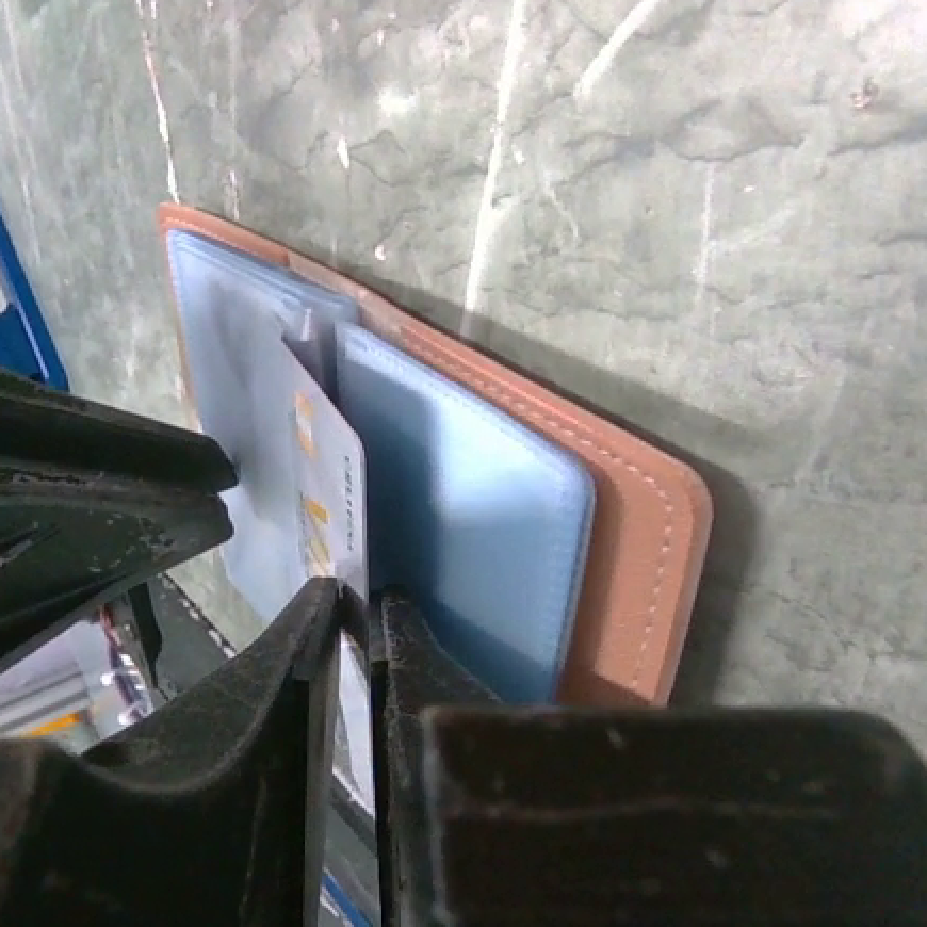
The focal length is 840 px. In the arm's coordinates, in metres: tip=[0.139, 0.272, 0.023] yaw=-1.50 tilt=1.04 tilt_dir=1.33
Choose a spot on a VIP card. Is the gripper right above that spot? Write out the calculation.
VIP card: at (327, 491)
Spot straight below the gripper: (432, 564)
Offset right in the image ≈ -0.011 m
Offset up in the image ≈ 0.015 m
Image right, in the arm's axes = (cos(yaw), sin(yaw)) = (cos(-1.50), sin(-1.50)) = (0.071, -0.997)
Image up, in the arm's axes = (-sin(yaw), cos(yaw)) = (0.997, 0.071)
Move = offset right · image right + offset up · image up = -0.011 · (0.071, -0.997) + 0.015 · (0.997, 0.071) = (0.014, 0.012) m
Goal = tip + move = (0.139, 0.272) + (0.014, 0.012) = (0.153, 0.284) m
Length of the move = √(0.014² + 0.012²) = 0.018 m
Lined up (within 0.02 m)? 0.018 < 0.02, so yes
